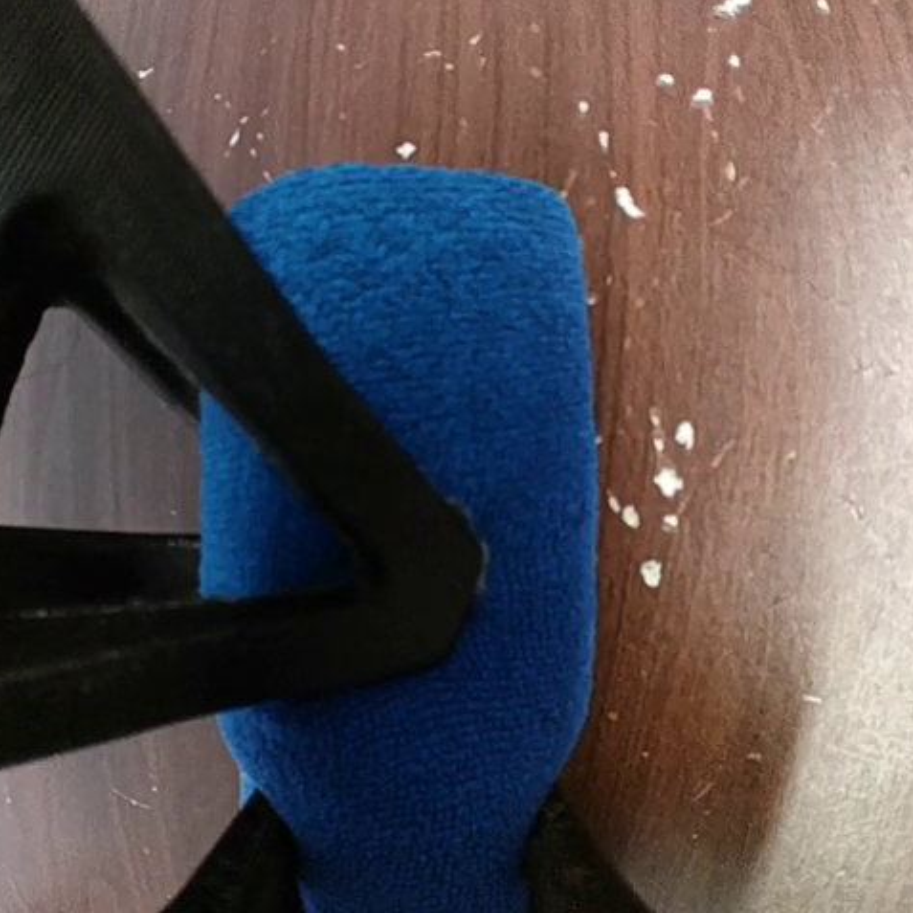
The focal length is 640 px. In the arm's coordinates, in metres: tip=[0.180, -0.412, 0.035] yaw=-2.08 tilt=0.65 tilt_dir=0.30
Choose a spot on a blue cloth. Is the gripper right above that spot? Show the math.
Blue cloth: at (437, 282)
Going straight down, the gripper lands at: (407, 806)
Gap right in the image ≈ 0.015 m
Gap up in the image ≈ 0.073 m
Image right, in the arm's axes = (cos(yaw), sin(yaw)) = (cos(-2.08), sin(-2.08)) = (-0.487, -0.873)
Image up, in the arm's axes = (-sin(yaw), cos(yaw)) = (0.873, -0.487)
Move = gap right · image right + gap up · image up = 0.015 · (-0.487, -0.873) + 0.073 · (0.873, -0.487) = (0.056, -0.049) m
Goal = tip + move = (0.180, -0.412) + (0.056, -0.049) = (0.236, -0.461) m
Distance to move = √(0.056² + (-0.049)²) = 0.074 m
Lined up (within 0.02 m)? 0.074 ≥ 0.02, so no
